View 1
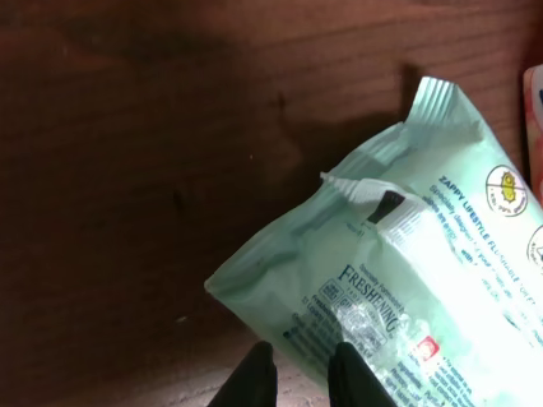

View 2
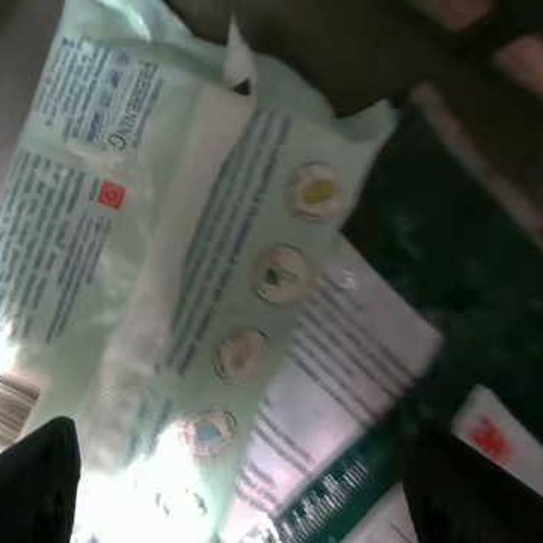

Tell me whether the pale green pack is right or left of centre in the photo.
left
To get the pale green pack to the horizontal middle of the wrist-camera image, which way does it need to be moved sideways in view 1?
left
